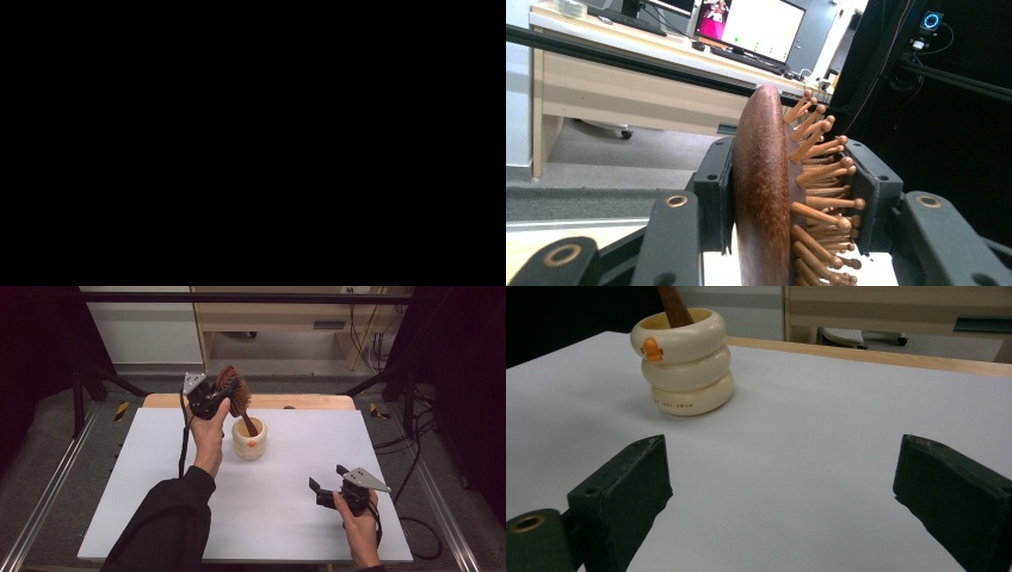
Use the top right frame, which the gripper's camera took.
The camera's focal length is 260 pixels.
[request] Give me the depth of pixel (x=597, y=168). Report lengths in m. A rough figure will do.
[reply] 1.4
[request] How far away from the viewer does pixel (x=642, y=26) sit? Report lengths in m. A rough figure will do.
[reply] 1.3
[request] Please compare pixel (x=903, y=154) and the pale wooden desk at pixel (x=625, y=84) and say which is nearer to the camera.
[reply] pale wooden desk at pixel (x=625, y=84)
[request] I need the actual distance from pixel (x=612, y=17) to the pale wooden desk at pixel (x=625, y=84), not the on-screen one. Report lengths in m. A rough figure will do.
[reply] 0.4
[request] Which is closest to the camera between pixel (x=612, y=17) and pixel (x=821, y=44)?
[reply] pixel (x=612, y=17)
